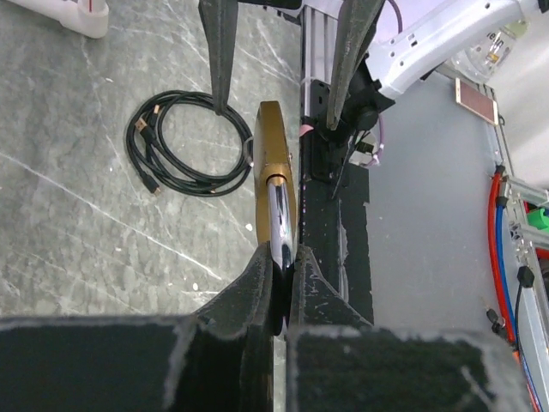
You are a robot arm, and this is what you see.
- the point at x=455, y=293 camera distance: 24.3 inches.
- the point at x=392, y=324 camera distance: 21.2 inches.
- the point at x=84, y=305 camera distance: 15.5 inches.
